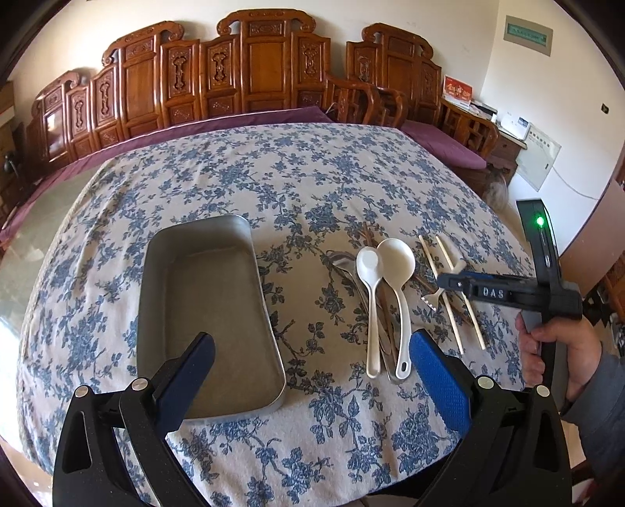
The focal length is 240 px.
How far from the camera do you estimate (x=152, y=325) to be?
191mm

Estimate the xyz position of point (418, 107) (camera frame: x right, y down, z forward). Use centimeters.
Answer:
(69.1, -103.4, 120.5)

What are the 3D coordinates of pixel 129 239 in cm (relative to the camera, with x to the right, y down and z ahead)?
(-28.7, -4.0, 29.6)

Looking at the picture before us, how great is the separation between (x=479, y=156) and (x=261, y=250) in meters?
1.309

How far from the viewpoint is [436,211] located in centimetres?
39.9

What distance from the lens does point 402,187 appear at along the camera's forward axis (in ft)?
1.438

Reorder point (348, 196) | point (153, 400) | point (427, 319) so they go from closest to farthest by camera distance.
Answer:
point (153, 400)
point (427, 319)
point (348, 196)

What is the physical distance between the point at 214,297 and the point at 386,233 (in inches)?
9.96

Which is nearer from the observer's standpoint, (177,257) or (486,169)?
(177,257)

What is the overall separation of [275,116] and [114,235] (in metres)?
0.976

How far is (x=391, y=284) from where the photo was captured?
10.75 inches

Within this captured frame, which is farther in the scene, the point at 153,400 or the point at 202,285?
the point at 202,285

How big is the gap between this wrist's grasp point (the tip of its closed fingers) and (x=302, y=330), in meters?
0.113

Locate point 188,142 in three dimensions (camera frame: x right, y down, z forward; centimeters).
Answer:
(-33.0, -32.9, 52.2)

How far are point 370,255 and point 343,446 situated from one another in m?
0.203

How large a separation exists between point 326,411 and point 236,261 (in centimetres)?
19.7

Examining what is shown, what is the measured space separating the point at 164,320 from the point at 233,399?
0.375ft

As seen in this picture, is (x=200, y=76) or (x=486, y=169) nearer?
(x=200, y=76)

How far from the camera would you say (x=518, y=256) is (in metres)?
0.350

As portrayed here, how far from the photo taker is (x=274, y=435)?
6.68 inches

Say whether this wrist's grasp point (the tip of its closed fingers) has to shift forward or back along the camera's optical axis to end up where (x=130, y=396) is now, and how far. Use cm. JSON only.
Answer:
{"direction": "back", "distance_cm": 7.3}

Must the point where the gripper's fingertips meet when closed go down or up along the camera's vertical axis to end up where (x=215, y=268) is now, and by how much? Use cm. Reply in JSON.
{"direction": "up", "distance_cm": 3.1}

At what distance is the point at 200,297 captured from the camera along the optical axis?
0.813 feet

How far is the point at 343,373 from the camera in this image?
8.37 inches

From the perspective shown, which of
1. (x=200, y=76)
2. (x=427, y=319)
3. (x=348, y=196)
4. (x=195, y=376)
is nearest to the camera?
(x=195, y=376)

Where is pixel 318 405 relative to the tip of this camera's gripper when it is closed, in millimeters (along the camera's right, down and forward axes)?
(6, 92, 61)

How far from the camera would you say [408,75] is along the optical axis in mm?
1065
